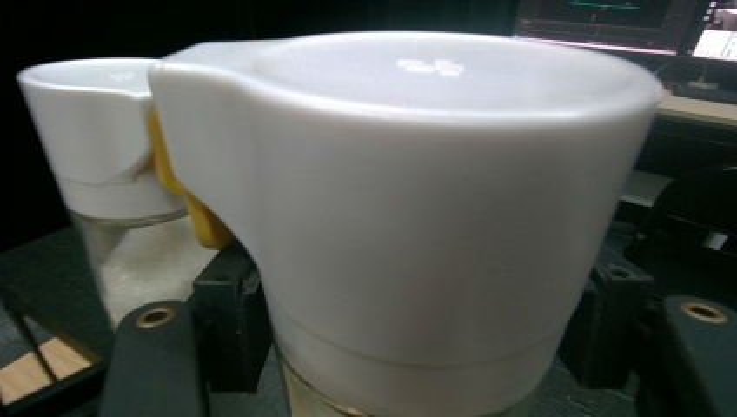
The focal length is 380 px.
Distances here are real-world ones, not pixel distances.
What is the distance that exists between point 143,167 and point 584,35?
1699 mm

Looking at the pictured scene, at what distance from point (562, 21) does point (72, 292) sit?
1694 millimetres

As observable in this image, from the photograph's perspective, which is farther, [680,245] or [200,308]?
[680,245]

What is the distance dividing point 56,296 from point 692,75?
6.018ft

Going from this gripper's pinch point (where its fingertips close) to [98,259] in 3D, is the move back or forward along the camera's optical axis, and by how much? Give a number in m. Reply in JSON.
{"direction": "forward", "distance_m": 0.033}

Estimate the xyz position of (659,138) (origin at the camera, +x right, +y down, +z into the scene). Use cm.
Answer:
(116.3, -28.5, 148.7)

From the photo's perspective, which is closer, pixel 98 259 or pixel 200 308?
pixel 200 308

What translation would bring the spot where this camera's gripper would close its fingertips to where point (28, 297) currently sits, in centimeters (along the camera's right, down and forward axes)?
(-19.1, 3.9, 8.9)

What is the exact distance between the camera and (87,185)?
12.4 centimetres

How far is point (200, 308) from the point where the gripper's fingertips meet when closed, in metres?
0.06

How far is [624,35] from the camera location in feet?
4.49

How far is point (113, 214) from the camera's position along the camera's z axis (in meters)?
0.13

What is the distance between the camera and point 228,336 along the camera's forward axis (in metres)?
0.07

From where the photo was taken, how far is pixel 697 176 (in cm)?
70.2

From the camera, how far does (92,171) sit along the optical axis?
12.1cm

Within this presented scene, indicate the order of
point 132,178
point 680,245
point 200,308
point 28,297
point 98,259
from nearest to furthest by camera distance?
point 200,308
point 132,178
point 98,259
point 28,297
point 680,245

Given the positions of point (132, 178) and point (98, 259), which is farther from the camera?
point (98, 259)

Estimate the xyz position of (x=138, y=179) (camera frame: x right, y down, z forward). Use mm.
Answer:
(-76, -10, 124)

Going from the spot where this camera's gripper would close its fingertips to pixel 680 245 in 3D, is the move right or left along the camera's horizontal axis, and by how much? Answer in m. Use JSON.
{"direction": "right", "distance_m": 0.819}

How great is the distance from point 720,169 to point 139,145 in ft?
2.95

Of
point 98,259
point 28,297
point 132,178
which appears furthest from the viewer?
point 28,297

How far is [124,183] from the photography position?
0.12m

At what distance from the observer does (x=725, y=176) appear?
26.42 inches

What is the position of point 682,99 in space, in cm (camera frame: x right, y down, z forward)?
(102.4, -35.7, 121.6)

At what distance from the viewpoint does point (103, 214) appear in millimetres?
130

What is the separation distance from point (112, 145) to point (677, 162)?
1.90 meters
